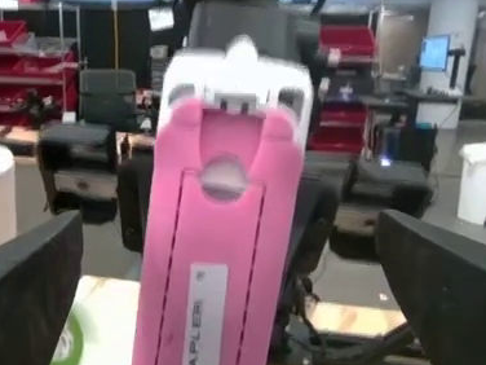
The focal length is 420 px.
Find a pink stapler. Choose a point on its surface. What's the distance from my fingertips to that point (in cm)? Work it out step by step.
Where the fingertips would meet: pixel (236, 232), depth ≈ 11.0 cm
Pink stapler: pixel (235, 110), depth ≈ 10.2 cm
Ahead = object depth − fingertip depth = 10.2 − 11.0 = -0.8 cm
Right of the fingertips ≈ -0.1 cm
Down from the fingertips ≈ -3.1 cm
Total distance = √(ahead² + right² + down²) = √((-0.8)² + (-0.1)² + (-3.1)²) = 3.2 cm
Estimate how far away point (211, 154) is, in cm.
10.6
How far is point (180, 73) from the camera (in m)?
0.10
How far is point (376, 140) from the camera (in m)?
4.22
